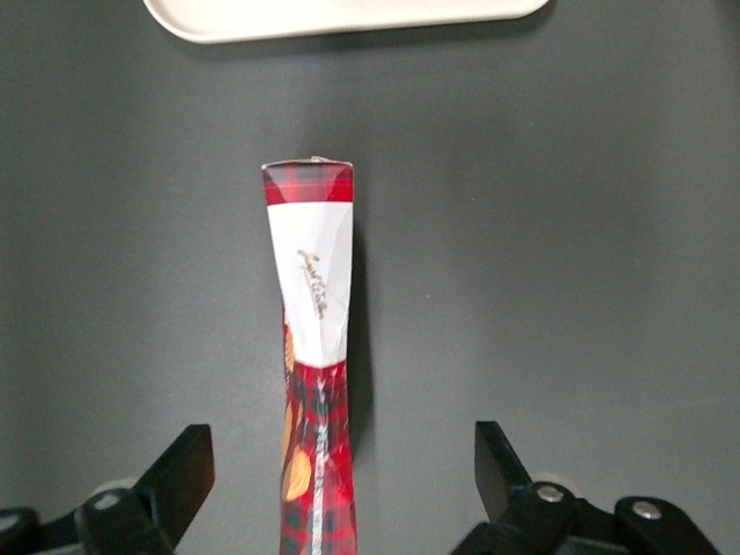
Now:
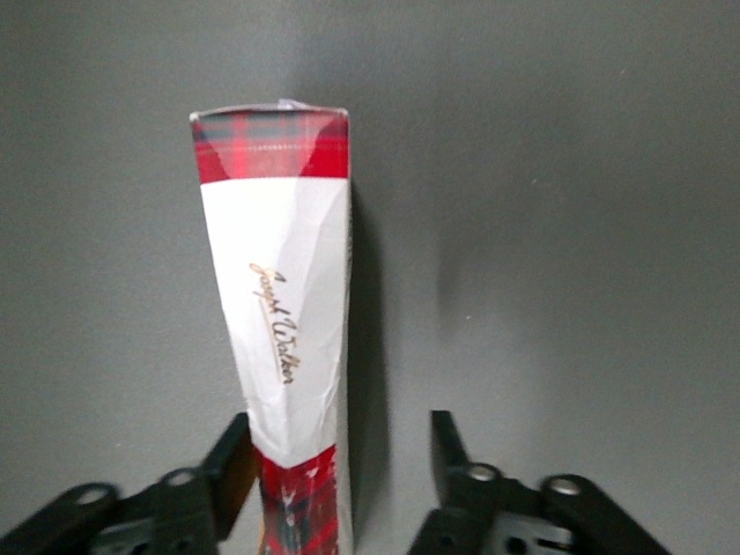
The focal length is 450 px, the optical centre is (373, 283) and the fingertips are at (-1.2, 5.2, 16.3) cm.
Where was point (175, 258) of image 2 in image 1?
[212, 256]
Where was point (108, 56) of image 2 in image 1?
[169, 110]
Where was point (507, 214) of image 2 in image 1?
[454, 222]
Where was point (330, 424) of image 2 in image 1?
[343, 345]
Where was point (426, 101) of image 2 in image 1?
[395, 142]
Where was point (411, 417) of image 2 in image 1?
[388, 370]
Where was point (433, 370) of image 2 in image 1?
[403, 335]
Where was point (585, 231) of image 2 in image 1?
[510, 234]
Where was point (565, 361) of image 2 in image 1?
[499, 326]
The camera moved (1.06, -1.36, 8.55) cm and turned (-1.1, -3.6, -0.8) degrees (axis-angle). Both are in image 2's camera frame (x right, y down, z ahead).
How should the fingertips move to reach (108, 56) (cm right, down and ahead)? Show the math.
Match in image 1: (169, 110)
Lens distortion: small
Without the rotation = (169, 110) rotated by (1.1, 3.6, 0.8) degrees = (203, 102)
Disparity in x = 203 − 108 = 95 px
Pixels from centre = 203 − 373 = -170 px
Depth = (focal length × move right − pixels from centre × move ahead) / disparity = (450 × 1.06 − (-170) × 8.55) / 95 = (477 − (-1453.5)) / 95 = 1930.5 / 95 = 20.3 cm
Right of the camera ≈ -12.1 cm
Down from the camera ≈ -10.4 cm
From the fingertips = (right, down, depth) − fingertips = (-12.1, -10.4, 20.3) − (-1.2, 5.2, 16.3) = (-10.9, -15.6, 4.0) cm
Between the fingers? no
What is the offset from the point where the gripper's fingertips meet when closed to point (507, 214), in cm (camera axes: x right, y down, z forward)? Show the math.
Match in image 1: (454, 222)
Lens distortion: small
Without the rotation = (454, 222) rotated by (1.1, 3.6, 0.8) degrees = (485, 214)
Disparity in x = 485 − 507 = -22 px
Pixels from centre = 485 − 373 = 112 px
Depth = (focal length × move right − pixels from centre × move ahead) / disparity = (450 × 1.06 − 112 × 8.55) / (-22) = (477 − 957.6) / (-22) = -480.6 / (-22) = 21.8 cm
Right of the camera = (x − centre x) × depth / focal length = (507 − 373) × 21.8 / 450 = 6.5 cm
Down from the camera = (y − centre y) × depth / focal length = (214 − 283) × 21.8 / 450 = -3.3 cm
From the fingertips = (right, down, depth) − fingertips = (6.5, -3.3, 21.8) − (-1.2, 5.2, 16.3) = (7.7, -8.5, 5.5) cm
Between the fingers? no
